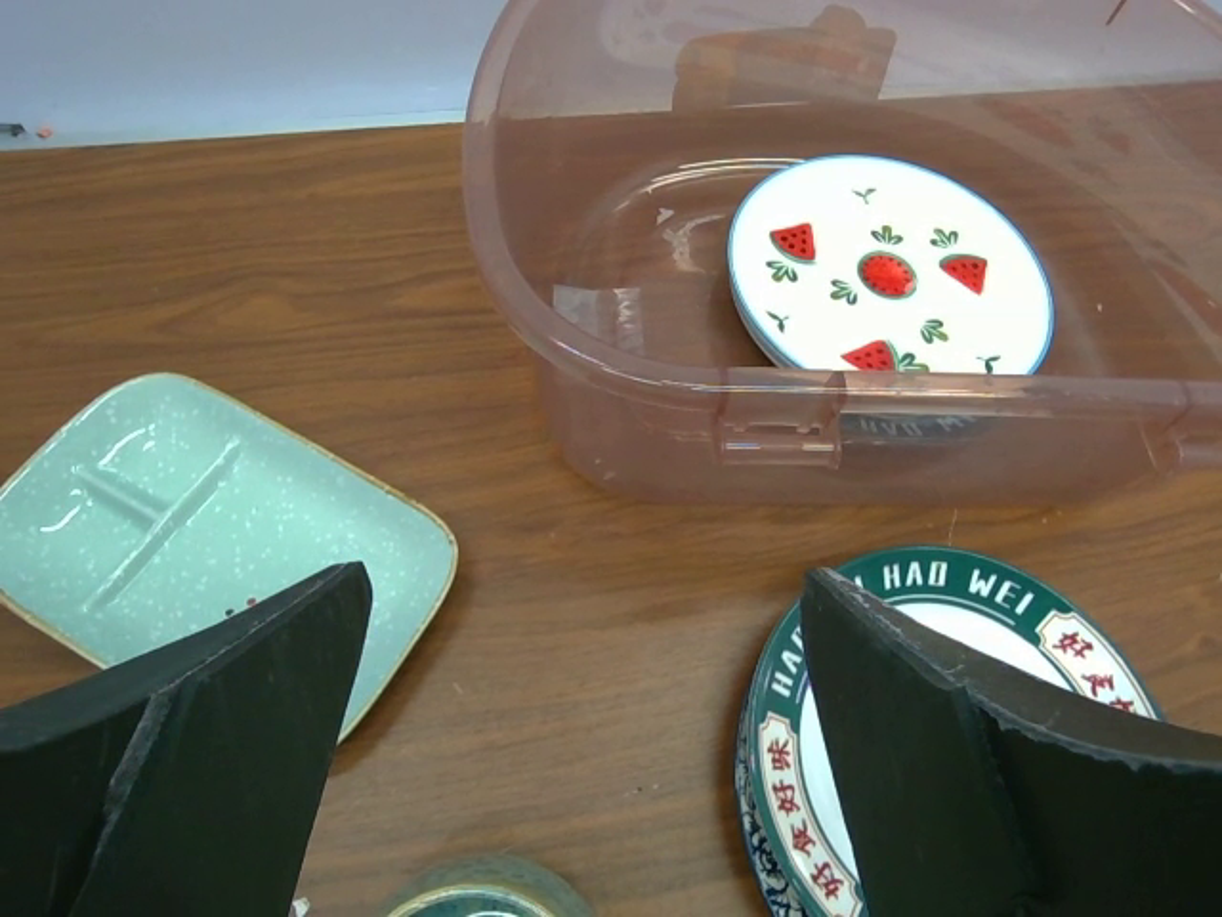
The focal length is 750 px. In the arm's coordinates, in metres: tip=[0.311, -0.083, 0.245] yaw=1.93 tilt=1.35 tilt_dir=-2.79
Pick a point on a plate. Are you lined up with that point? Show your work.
Plate: at (172, 507)
Spot straight below the gripper: (576, 756)
Offset right in the picture ≈ -0.207 m
Offset up in the picture ≈ 0.113 m
Picture right, in the arm's axes = (cos(yaw), sin(yaw)) = (cos(1.93), sin(1.93)) = (-0.352, 0.936)
Picture up, in the arm's axes = (-sin(yaw), cos(yaw)) = (-0.936, -0.352)
Move = offset right × picture right + offset up × picture up = -0.207 × (-0.352, 0.936) + 0.113 × (-0.936, -0.352) = (-0.033, -0.234) m
Goal = tip + move = (0.311, -0.083) + (-0.033, -0.234) = (0.278, -0.317) m
Length of the move = √((-0.033)² + (-0.234)²) = 0.236 m
Lined up (within 0.02 m)? 0.236 ≥ 0.02, so no
